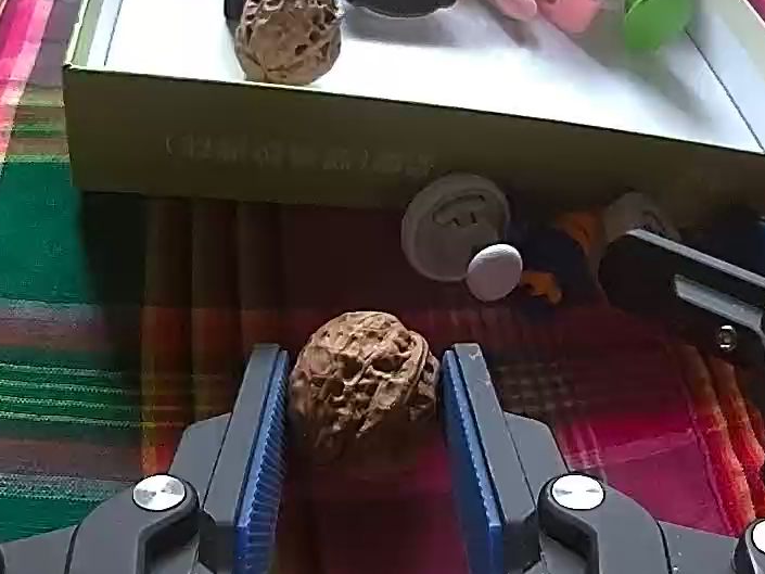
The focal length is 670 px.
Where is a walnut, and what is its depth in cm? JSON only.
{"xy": [289, 27], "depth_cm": 15.9}
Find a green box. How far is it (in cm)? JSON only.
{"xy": [717, 120], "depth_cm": 23.3}
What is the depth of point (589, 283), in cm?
14.6
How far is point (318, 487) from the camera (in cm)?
11.6
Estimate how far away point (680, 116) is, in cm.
22.7
